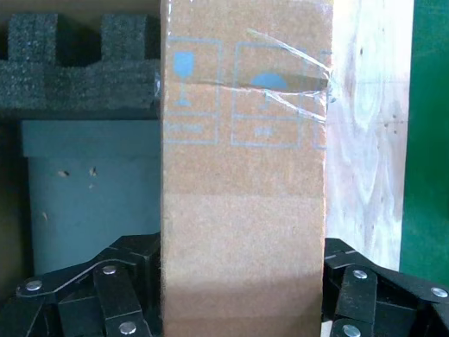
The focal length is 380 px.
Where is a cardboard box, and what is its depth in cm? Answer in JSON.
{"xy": [247, 47], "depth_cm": 11.4}
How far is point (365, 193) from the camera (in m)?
0.929
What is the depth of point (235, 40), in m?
0.113
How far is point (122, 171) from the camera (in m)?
0.444
